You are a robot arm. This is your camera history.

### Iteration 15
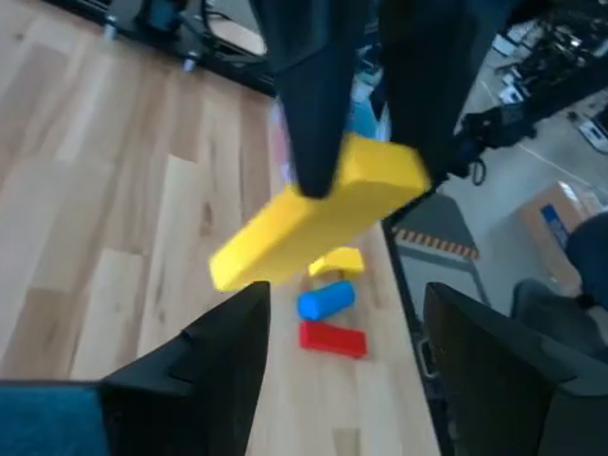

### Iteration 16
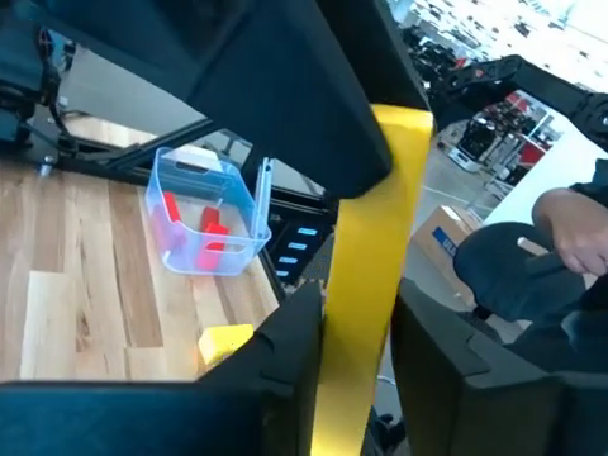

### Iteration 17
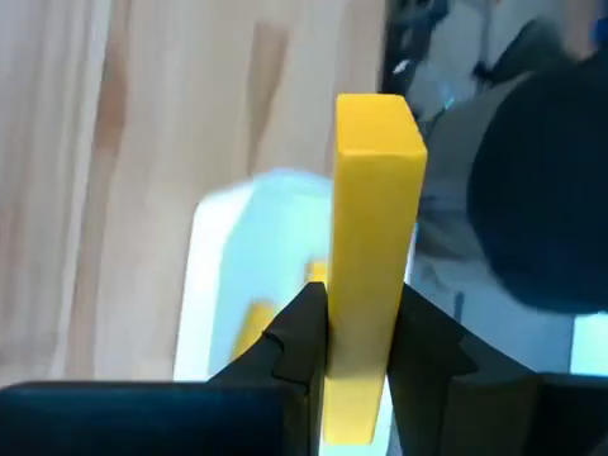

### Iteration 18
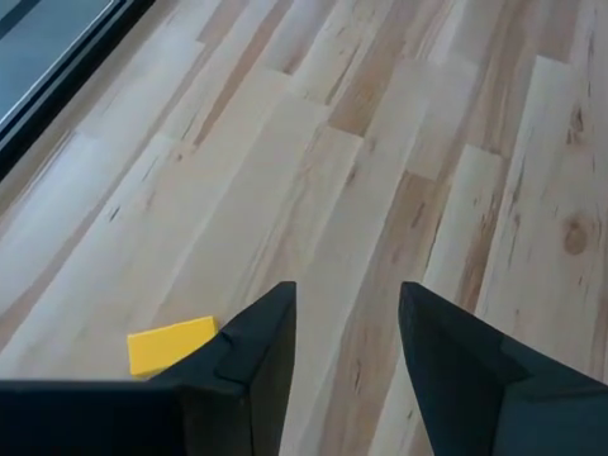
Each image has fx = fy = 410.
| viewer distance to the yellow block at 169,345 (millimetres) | 289 |
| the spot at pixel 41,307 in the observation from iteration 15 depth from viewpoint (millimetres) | 324 |
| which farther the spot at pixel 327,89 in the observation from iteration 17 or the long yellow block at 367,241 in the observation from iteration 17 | spot at pixel 327,89 in the observation from iteration 17 |
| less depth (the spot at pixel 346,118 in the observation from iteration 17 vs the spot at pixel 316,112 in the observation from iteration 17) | spot at pixel 346,118 in the observation from iteration 17 |
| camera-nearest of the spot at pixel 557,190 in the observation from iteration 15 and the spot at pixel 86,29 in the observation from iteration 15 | spot at pixel 86,29 in the observation from iteration 15 |
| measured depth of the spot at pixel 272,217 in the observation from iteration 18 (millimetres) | 346 |
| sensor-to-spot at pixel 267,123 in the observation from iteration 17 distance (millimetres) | 322 |
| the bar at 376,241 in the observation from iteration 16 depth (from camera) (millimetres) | 87 |
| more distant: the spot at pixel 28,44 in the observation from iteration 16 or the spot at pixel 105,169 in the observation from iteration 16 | spot at pixel 105,169 in the observation from iteration 16 |
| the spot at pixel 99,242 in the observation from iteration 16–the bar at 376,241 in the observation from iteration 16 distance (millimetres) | 523 |
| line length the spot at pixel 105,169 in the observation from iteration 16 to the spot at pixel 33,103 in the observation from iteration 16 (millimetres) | 124 |
